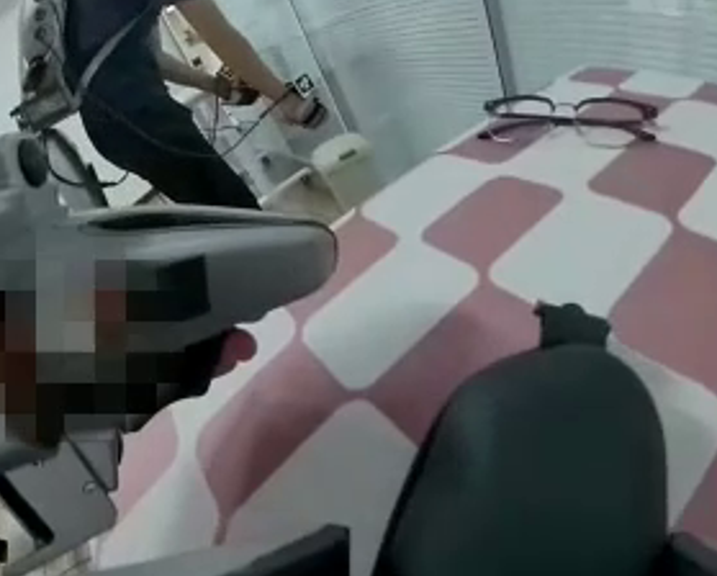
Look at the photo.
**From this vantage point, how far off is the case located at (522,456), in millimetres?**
About 89 mm.

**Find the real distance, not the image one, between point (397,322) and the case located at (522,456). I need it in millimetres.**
About 113 mm.

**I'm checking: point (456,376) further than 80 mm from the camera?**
Yes.

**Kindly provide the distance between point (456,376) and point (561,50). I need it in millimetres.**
About 949 mm.

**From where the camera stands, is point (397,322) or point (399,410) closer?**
Point (399,410).

